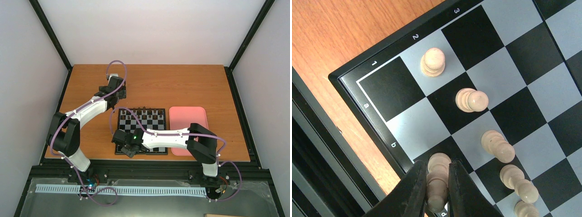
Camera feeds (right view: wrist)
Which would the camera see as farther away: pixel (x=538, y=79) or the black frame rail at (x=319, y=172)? the black frame rail at (x=319, y=172)
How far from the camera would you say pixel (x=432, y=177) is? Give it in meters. 0.091 meters
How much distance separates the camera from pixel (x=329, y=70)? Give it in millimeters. 127 millimeters
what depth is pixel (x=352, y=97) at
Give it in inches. 4.5 inches
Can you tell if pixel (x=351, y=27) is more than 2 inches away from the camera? yes
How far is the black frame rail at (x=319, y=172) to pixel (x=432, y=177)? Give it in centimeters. 11.5 centimeters
